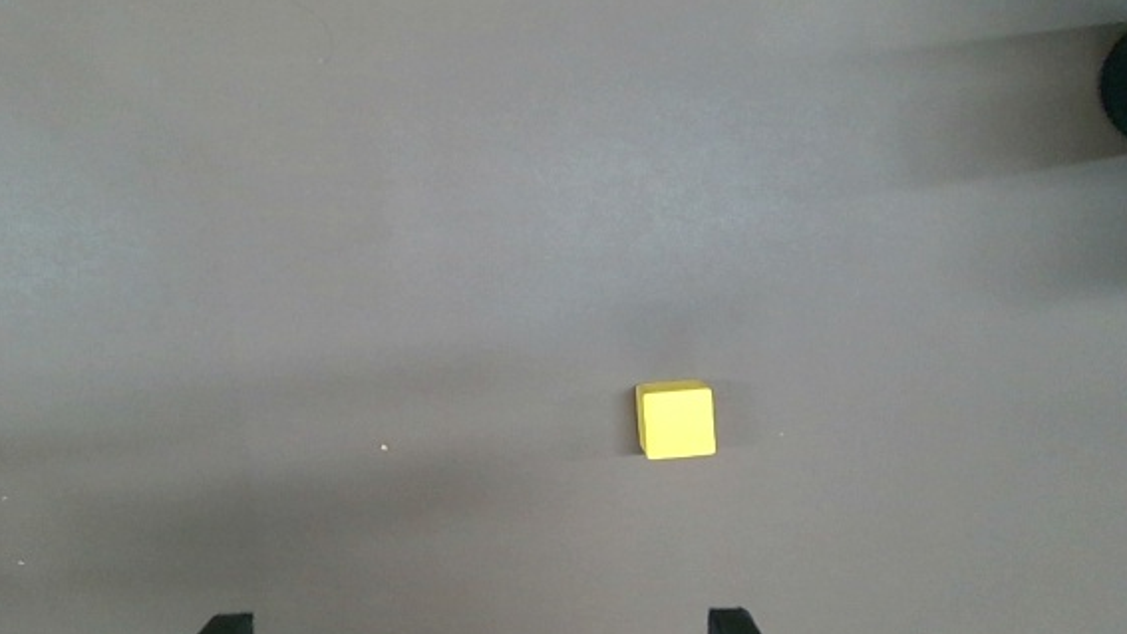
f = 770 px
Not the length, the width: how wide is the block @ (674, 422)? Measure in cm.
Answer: Best guess: 5.5 cm.
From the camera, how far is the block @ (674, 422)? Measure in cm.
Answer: Close to 55.1 cm.
